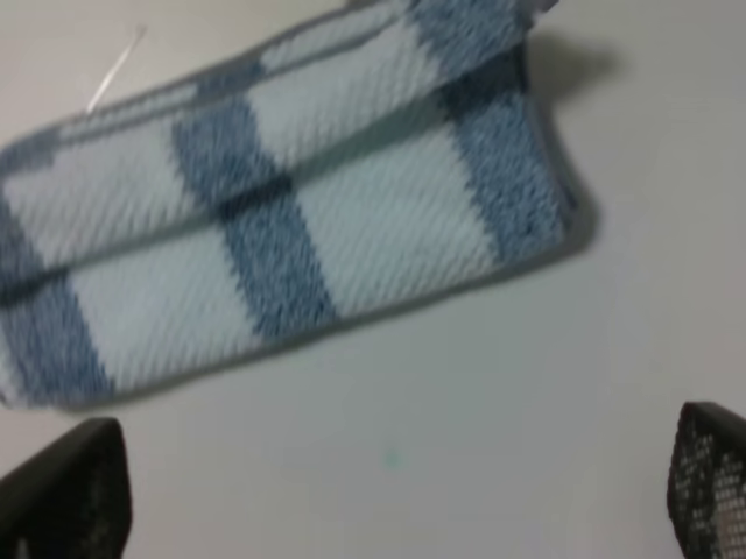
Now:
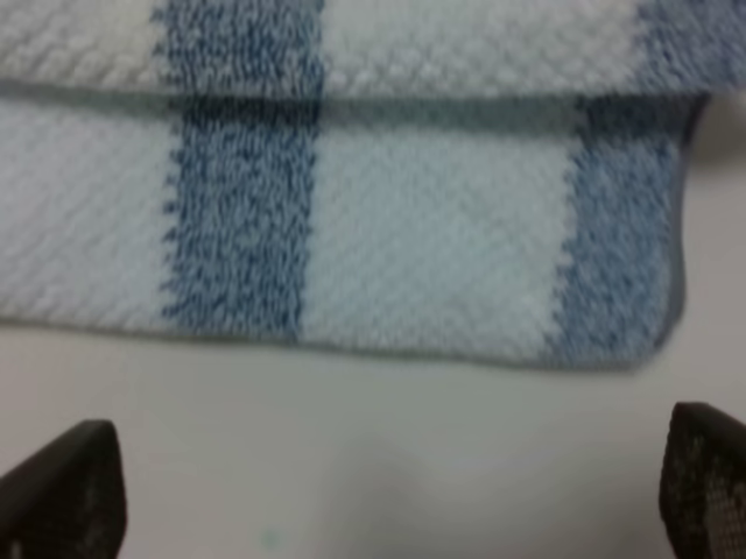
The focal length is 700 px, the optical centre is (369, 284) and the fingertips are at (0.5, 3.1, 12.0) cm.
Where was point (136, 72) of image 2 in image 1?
[180, 206]
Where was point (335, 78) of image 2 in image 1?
[277, 159]
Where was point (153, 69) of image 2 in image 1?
[187, 201]
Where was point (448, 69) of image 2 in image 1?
[332, 123]
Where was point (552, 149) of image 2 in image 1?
[436, 135]
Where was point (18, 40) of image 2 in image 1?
[117, 217]
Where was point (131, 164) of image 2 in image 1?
[204, 258]
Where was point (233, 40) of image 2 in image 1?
[218, 167]
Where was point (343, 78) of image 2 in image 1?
[282, 157]
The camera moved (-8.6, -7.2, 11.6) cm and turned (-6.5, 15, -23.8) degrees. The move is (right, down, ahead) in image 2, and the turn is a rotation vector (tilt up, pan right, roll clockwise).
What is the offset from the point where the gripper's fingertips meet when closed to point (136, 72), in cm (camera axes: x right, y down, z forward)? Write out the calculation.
Match in image 1: (180, 206)
Lens distortion: small
Without the rotation = (180, 206) rotated by (6.5, -15, 23.8) degrees = (35, -8)
Disparity in x = 35 − 136 = -101 px
Pixels from centre = 35 − 369 = -334 px
Depth = (focal length × move right − pixels from centre × move ahead) ÷ disparity = (700 × (-8.6) − (-334) × 11.6) ÷ (-101) = (-6020 − (-3874.4)) ÷ (-101) = -2145.6 ÷ (-101) = 21.2 cm
Right of the camera = (x − centre x) × depth ÷ focal length = (136 − 369) × 21.2 ÷ 700 = -7.1 cm
Down from the camera = (y − centre y) × depth ÷ focal length = (72 − 284) × 21.2 ÷ 700 = -6.4 cm
Offset = (right, down, depth) − fingertips = (-7.1, -6.4, 21.2) − (0.5, 3.1, 12.0) = (-7.6, -9.5, 9.2) cm
Would the fingertips close on that exact spot? no
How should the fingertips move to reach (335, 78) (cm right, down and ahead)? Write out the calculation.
Match in image 1: (277, 159)
Lens distortion: small
Without the rotation = (277, 159) rotated by (6.5, -15, 23.8) degrees = (162, -3)
Disparity in x = 162 − 335 = -173 px
Pixels from centre = 162 − 369 = -207 px
Depth = (focal length × move right − pixels from centre × move ahead) ÷ disparity = (700 × (-8.6) − (-207) × 11.6) ÷ (-173) = (-6020 − (-2401.2)) ÷ (-173) = -3618.8 ÷ (-173) = 20.9 cm
Right of the camera = (x − centre x) × depth ÷ focal length = (335 − 369) × 20.9 ÷ 700 = -1.0 cm
Down from the camera = (y − centre y) × depth ÷ focal length = (78 − 284) × 20.9 ÷ 700 = -6.2 cm
Offset = (right, down, depth) − fingertips = (-1.0, -6.2, 20.9) − (0.5, 3.1, 12.0) = (-1.5, -9.3, 8.9) cm
Would the fingertips close on that exact spot? no
